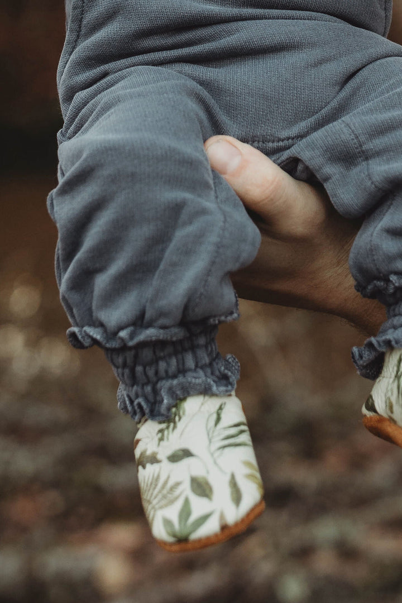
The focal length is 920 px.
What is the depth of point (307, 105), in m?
0.533
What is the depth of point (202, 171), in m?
0.477
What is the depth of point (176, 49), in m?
0.531
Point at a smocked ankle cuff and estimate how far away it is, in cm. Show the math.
Position in the image: (171, 374)
Edge pixels: (119, 386), (235, 359)
Apparent span = √((235 − 119)² + (386 − 359)²) = 119 px
Actual span ≈ 6.2 cm
Distance from the camera = focal length × actual span ÷ apparent span = 920 × 6.2 ÷ 119 = 47.9 cm
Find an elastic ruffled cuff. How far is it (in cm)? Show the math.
Position in the image: (143, 333)
Edge pixels: (69, 341), (238, 317)
Apparent span = √((238 − 69)² + (341 − 317)²) = 171 px
Actual span ≈ 8.7 cm
Distance from the camera = focal length × actual span ÷ apparent span = 920 × 8.7 ÷ 171 = 46.8 cm
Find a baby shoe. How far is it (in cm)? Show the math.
Position in the image: (199, 473)
Edge pixels: (195, 549), (202, 395)
Apparent span = √((202 − 195)² + (549 − 395)²) = 154 px
Actual span ≈ 8.0 cm
Distance from the camera = focal length × actual span ÷ apparent span = 920 × 8.0 ÷ 154 = 47.8 cm
